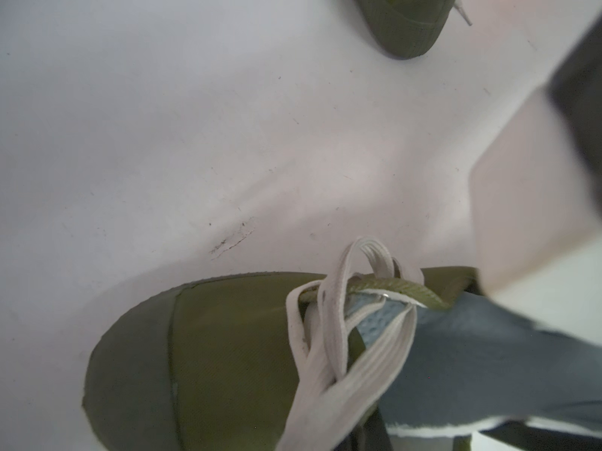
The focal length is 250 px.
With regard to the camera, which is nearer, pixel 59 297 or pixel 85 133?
pixel 59 297

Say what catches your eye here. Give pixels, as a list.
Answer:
- laces (348, 363)

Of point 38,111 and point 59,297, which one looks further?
point 38,111

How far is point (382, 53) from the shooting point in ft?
0.78

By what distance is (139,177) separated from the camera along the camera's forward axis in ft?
0.64

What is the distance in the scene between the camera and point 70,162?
7.66 inches

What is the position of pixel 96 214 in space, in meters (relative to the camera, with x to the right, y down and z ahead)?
(-0.134, -0.006, 0.187)

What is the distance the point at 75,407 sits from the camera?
0.16 metres

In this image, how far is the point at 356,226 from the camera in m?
0.20

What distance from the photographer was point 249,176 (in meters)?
0.20

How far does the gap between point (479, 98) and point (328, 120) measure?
6.24 inches

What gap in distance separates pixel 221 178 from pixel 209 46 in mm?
109

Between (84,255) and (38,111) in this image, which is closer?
(84,255)

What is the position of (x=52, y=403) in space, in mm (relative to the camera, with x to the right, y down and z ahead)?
(-142, 97, 161)

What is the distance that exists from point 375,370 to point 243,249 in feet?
0.43

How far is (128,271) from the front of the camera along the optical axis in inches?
7.07

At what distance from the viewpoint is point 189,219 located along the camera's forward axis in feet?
0.62

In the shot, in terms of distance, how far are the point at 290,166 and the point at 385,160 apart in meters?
0.08
